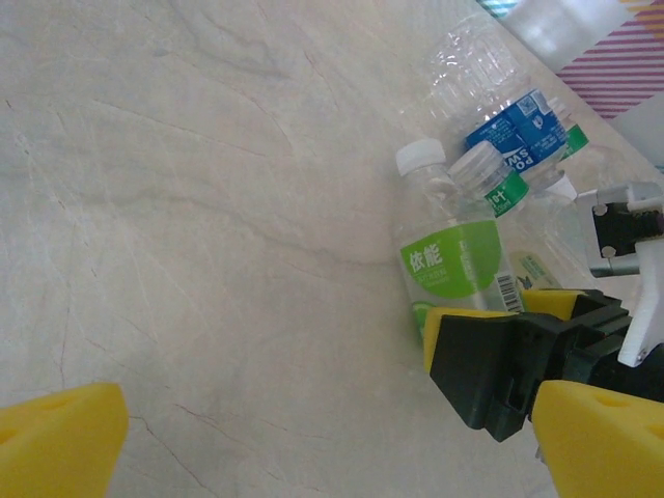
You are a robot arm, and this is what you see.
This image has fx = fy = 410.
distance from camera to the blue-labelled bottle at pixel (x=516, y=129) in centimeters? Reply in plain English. In camera coordinates, the blue-labelled bottle at pixel (x=516, y=129) has a depth of 29.5 centimeters.
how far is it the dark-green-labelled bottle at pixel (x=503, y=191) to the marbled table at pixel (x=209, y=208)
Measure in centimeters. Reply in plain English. The marbled table at pixel (x=209, y=208) lies at a distance from the dark-green-labelled bottle at pixel (x=503, y=191) of about 19.9 centimeters.
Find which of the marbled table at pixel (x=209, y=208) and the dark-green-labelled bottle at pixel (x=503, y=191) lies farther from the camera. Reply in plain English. Looking at the marbled table at pixel (x=209, y=208) and the dark-green-labelled bottle at pixel (x=503, y=191), the one further back is the dark-green-labelled bottle.
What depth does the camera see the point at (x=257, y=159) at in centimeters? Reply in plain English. In this image, the depth of the point at (x=257, y=159) is roughly 26.0 centimeters.
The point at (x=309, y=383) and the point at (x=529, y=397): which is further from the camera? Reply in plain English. Seen from the camera, of the point at (x=309, y=383) and the point at (x=529, y=397) the further one is the point at (x=309, y=383).
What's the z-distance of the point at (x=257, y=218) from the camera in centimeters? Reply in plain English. The range from the camera to the point at (x=257, y=218) is 24.9 centimeters.
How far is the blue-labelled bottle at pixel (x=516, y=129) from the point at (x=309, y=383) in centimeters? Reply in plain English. Going straight from the blue-labelled bottle at pixel (x=516, y=129) to the point at (x=309, y=383) covers 22.9 centimeters.
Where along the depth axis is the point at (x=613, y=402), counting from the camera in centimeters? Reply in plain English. The point at (x=613, y=402) appears at a camera distance of 7.8 centimeters.
